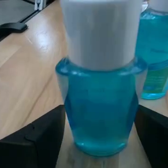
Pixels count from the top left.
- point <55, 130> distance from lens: 8.2 cm
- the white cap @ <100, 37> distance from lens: 5.1 cm
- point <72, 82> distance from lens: 6.3 cm
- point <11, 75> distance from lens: 16.6 cm
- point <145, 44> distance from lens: 9.6 cm
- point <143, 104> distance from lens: 12.3 cm
